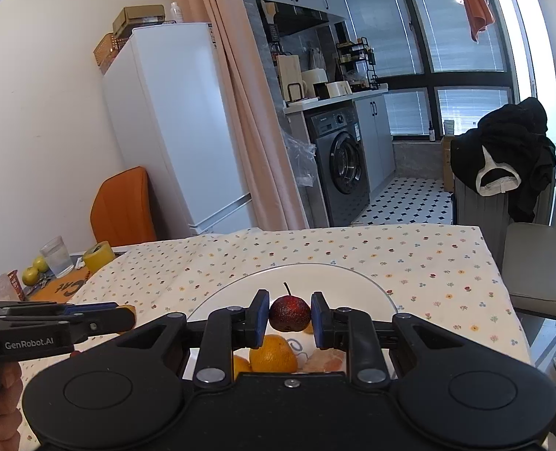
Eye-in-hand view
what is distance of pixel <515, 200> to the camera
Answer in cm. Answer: 68.7 centimetres
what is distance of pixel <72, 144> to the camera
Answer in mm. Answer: 1059 millimetres
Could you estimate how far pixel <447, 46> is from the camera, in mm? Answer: 1657 millimetres
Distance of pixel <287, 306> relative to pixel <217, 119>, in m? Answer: 1.111 metres
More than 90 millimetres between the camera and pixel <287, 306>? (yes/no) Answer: yes
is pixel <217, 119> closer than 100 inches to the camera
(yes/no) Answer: yes
